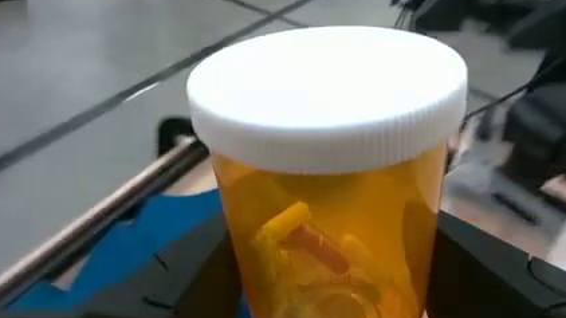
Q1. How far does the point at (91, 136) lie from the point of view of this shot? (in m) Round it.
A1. 1.85 m

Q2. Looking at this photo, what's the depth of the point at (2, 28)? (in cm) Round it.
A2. 241 cm

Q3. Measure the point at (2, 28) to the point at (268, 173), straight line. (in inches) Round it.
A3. 115 in

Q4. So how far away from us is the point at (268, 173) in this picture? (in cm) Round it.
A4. 7 cm

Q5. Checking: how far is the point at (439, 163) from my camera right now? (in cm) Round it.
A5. 8 cm

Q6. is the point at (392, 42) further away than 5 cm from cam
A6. yes

